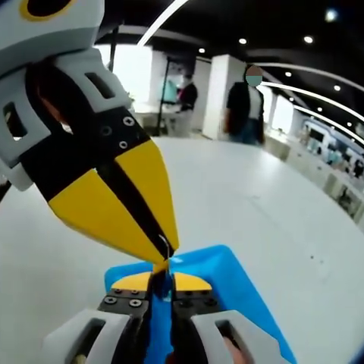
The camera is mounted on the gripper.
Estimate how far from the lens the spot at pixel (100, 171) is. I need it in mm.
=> About 63 millimeters.
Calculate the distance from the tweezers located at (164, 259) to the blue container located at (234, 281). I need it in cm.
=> About 11.0 centimeters.
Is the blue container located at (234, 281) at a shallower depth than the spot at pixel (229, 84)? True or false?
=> True.
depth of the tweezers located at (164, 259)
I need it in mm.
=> About 69 millimeters.
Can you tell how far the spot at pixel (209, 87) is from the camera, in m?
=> About 3.280 meters.
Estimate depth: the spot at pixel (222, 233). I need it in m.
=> About 0.254 meters.
